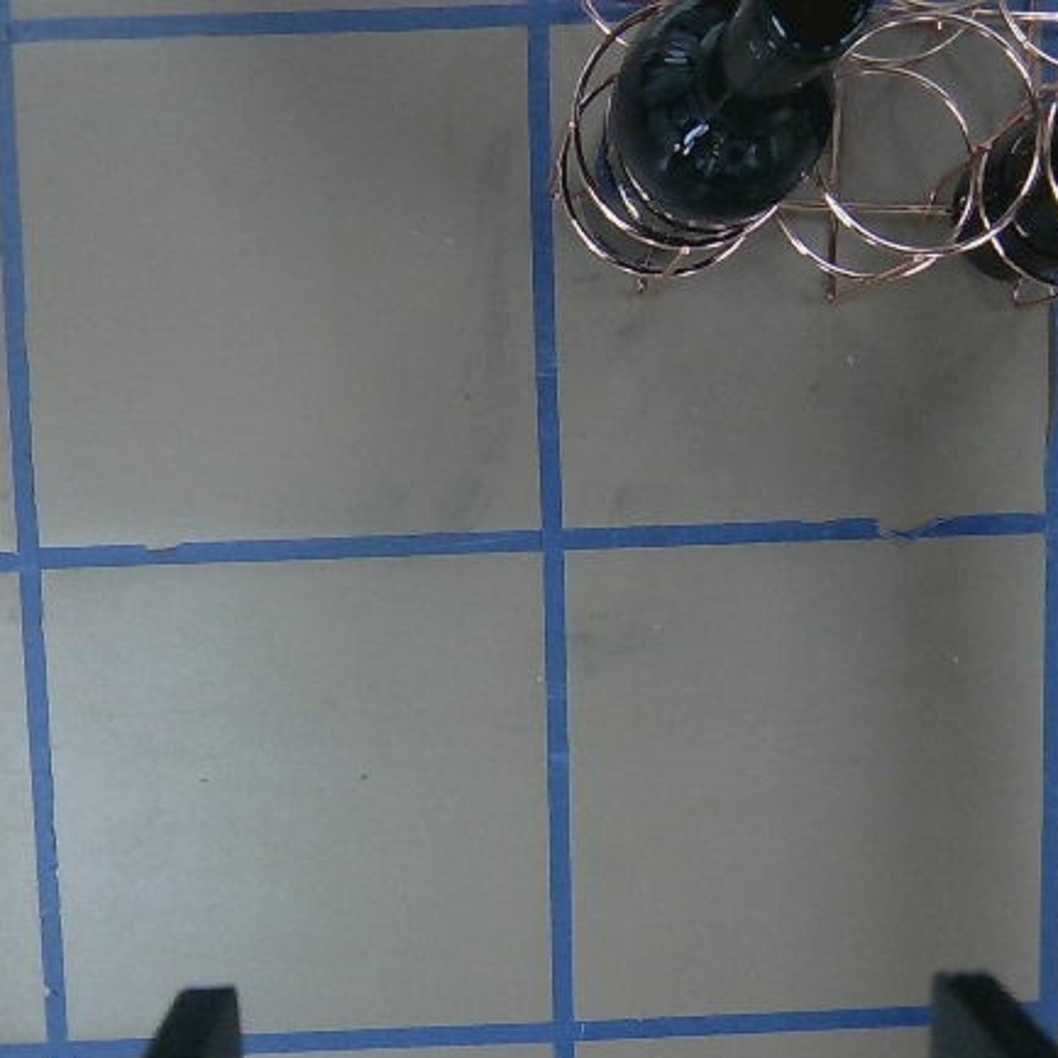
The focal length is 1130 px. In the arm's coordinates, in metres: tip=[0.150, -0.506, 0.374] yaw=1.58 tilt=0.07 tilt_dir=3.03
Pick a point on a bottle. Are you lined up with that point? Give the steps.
Bottle: pixel (719, 108)
Going straight down, the gripper lands at: (516, 688)
Gap right in the image ≈ 0.059 m
Gap up in the image ≈ 0.195 m
Image right, in the arm's axes = (cos(yaw), sin(yaw)) = (cos(1.58), sin(1.58)) = (-0.009, 1.000)
Image up, in the arm's axes = (-sin(yaw), cos(yaw)) = (-1.000, -0.009)
Move = gap right × image right + gap up × image up = 0.059 × (-0.009, 1.000) + 0.195 × (-1.000, -0.009) = (-0.196, 0.057) m
Target = tip + move = (0.150, -0.506) + (-0.196, 0.057) = (-0.046, -0.449) m
Distance to move = √((-0.196)² + 0.057²) = 0.204 m
Lined up (within 0.02 m)? 0.204 ≥ 0.02, so no
